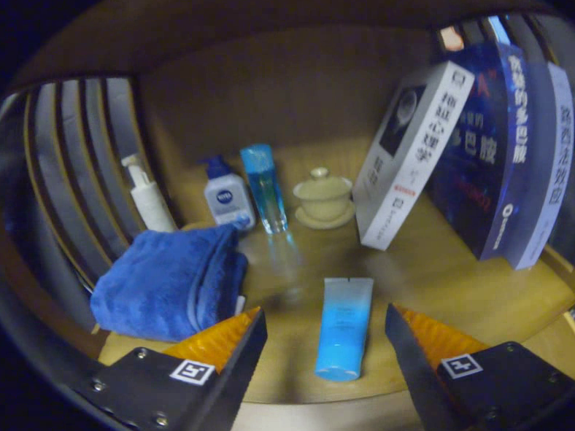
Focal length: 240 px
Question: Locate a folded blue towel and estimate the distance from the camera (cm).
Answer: (171, 281), 19.5 cm

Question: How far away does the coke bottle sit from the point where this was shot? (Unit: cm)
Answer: not in the image

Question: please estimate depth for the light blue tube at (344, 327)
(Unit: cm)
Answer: about 15.3 cm

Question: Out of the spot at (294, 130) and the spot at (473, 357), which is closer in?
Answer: the spot at (473, 357)

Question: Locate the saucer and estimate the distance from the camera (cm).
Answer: (323, 225), 32.0 cm

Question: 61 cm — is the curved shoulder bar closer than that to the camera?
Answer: not in this picture

